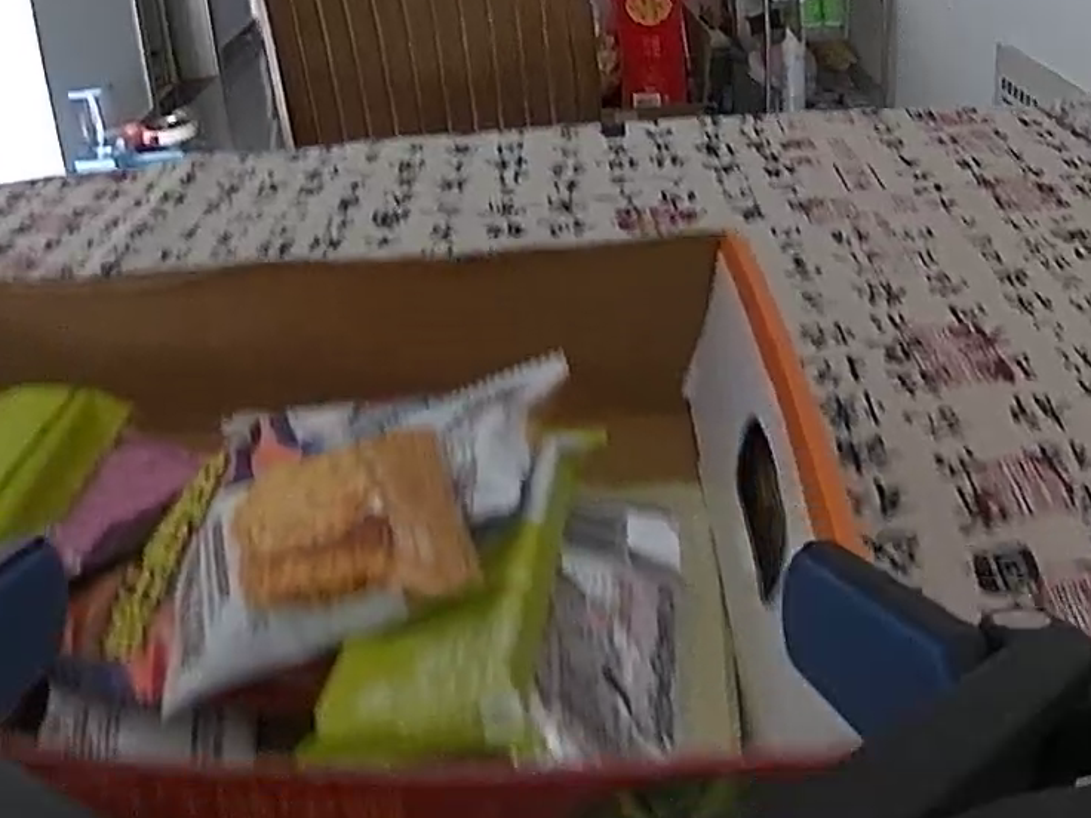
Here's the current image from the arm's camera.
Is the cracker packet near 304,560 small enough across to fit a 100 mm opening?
yep
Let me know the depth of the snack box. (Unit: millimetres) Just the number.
383
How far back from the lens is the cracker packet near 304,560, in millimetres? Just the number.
243
